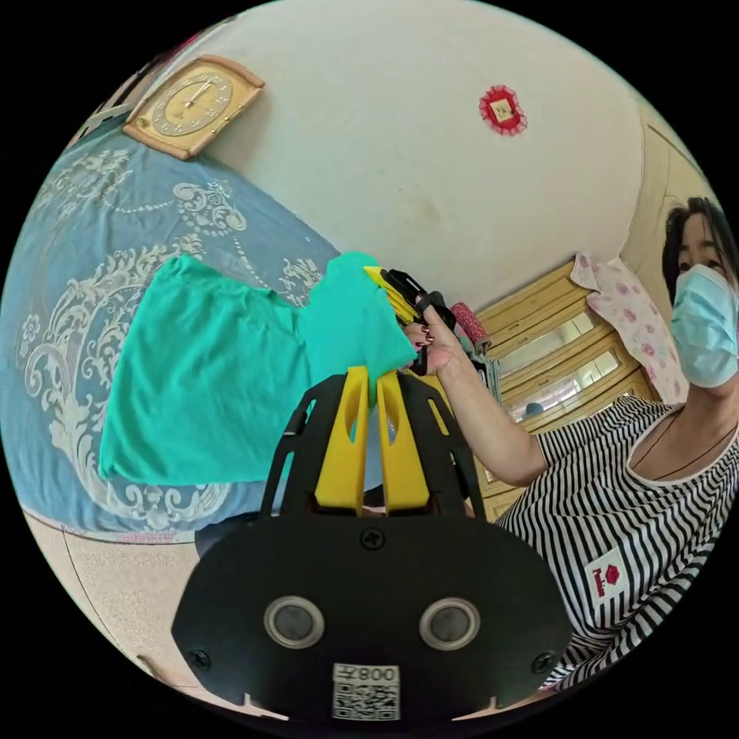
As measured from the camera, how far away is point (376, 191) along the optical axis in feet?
3.196

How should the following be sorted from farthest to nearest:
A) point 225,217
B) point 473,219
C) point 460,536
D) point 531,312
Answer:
point 531,312, point 473,219, point 225,217, point 460,536

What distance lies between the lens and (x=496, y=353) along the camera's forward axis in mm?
2090

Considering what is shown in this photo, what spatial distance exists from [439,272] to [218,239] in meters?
1.675

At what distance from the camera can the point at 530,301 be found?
6.428 feet

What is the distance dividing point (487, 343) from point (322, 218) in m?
1.560

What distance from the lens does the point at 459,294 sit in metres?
2.007

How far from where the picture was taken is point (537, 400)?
5.971 feet

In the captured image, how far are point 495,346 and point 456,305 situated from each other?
2.323ft

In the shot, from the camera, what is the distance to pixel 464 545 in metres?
0.044

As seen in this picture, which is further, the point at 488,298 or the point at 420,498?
the point at 488,298

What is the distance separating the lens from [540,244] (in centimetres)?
149.7

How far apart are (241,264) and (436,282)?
1666 millimetres

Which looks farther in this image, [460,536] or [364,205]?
[364,205]

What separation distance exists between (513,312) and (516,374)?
0.699 meters

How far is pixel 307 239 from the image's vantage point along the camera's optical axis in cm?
95.6

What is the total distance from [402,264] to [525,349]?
158.9cm

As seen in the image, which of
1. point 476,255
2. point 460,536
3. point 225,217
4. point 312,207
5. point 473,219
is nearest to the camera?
point 460,536

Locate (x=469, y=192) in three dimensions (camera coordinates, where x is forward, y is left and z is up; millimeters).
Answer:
(1036, -651, 1210)

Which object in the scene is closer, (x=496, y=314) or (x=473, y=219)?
(x=473, y=219)

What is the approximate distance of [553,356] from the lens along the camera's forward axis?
5.789ft

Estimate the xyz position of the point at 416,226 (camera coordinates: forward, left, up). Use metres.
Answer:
(1.250, -0.305, 1.011)

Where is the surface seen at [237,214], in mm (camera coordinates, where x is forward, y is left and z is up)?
(579, 502, 602)
